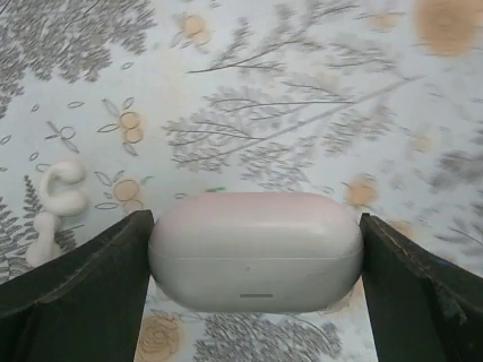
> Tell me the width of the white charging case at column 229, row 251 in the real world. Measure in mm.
36 millimeters.
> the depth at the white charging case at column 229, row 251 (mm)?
127 millimeters.
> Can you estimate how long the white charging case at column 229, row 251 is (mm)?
63 millimeters.
